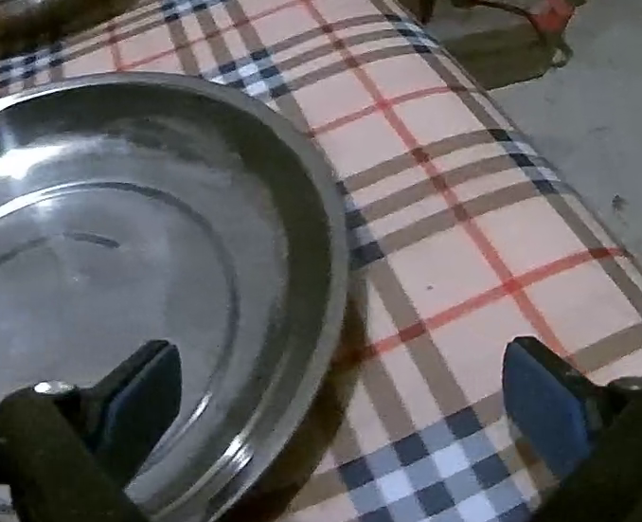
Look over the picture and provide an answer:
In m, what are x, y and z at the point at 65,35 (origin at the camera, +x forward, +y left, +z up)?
(0.336, 0.133, 0.114)

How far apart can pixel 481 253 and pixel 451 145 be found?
0.049 meters

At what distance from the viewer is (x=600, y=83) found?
35.69 inches

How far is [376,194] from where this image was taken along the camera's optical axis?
8.80 inches

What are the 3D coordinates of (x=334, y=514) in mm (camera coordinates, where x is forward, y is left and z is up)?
(160, -3, -60)

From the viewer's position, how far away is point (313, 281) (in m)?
0.183

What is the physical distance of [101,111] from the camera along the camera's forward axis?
246mm

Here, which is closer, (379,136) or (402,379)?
(402,379)

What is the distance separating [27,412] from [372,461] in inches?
3.95

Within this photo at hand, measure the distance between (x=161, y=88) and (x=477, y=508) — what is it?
17.2 centimetres

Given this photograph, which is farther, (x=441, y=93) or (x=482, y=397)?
(x=441, y=93)

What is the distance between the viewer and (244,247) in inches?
8.19

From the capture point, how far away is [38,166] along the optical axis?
24.4 cm

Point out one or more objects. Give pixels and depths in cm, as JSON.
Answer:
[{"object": "large steel plate", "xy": [69, 268], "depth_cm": 22.0}]

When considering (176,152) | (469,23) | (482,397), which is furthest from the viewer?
(469,23)

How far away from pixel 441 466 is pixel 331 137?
0.414 ft

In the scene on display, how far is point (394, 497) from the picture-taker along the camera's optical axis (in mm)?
161

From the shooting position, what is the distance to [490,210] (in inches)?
8.34
